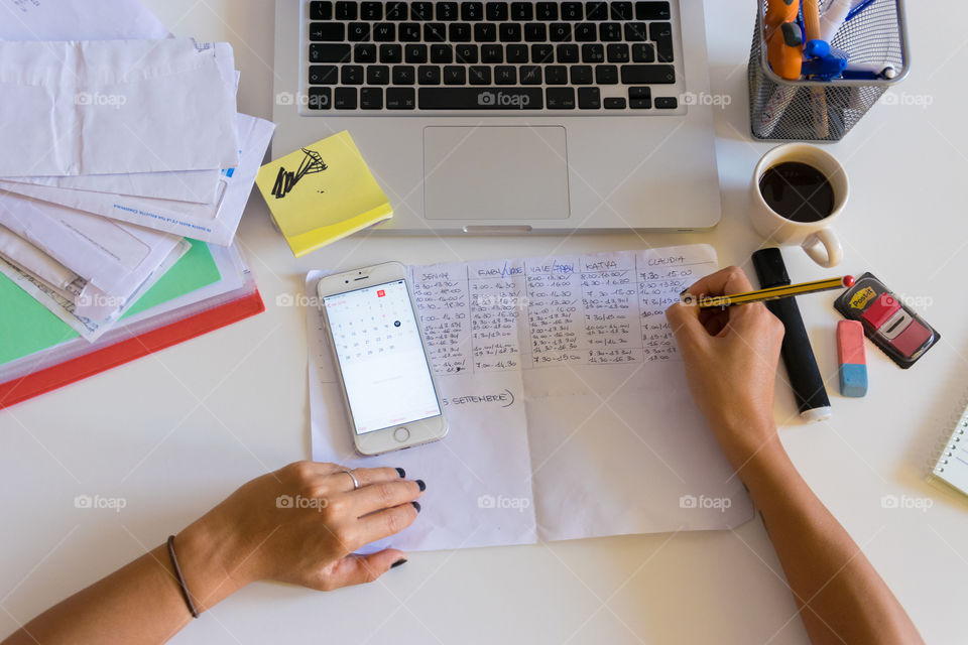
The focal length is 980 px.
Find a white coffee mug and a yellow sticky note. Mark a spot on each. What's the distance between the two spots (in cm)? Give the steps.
White coffee mug: pixel (801, 230), depth ≈ 69.3 cm
Yellow sticky note: pixel (322, 194), depth ≈ 71.3 cm
Difference in the image plane ≈ 34.5 cm
Depth difference = 71.3 - 69.3 = 2.0 cm
Straight-line distance = sqrt(difference in the image plane^2 + depth difference^2) = sqrt(34.5^2 + 2.0^2) = 34.6 cm
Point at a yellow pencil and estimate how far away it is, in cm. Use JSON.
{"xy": [772, 293], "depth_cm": 64.8}
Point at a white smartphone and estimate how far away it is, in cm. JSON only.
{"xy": [381, 359], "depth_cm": 69.7}
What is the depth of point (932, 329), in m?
0.709
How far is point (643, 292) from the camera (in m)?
0.722
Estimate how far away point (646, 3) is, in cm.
73.9
